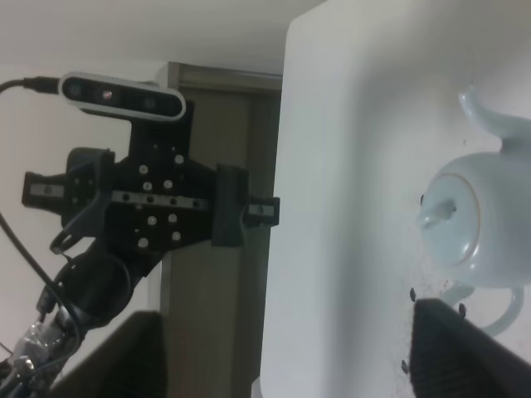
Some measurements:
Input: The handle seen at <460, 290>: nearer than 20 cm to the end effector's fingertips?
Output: No.
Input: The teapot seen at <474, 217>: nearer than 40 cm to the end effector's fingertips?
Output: Yes.
